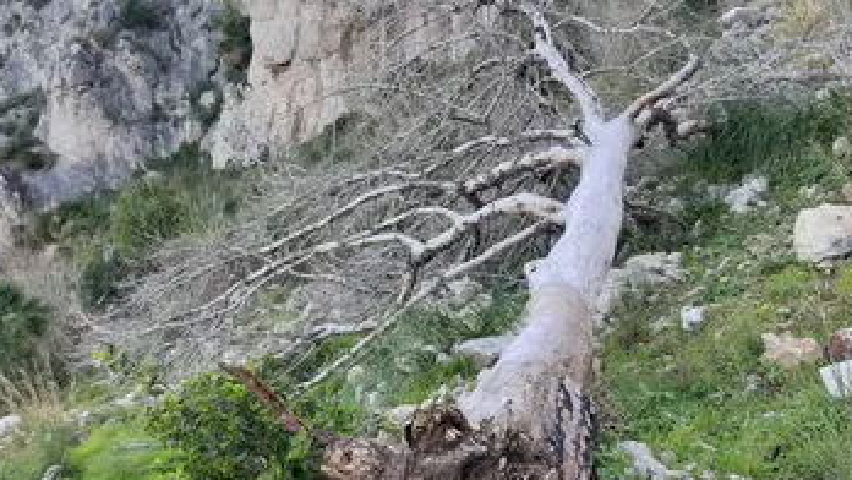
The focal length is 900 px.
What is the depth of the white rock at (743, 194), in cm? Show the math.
Opposite edges: (724, 195), (767, 195)
Real size ≈ 29.6 cm
Size in the image = 767 - 724 = 43 px
Distance = focal length · real size / size in the image = 900 · 29.6 / 43 = 619.5 cm
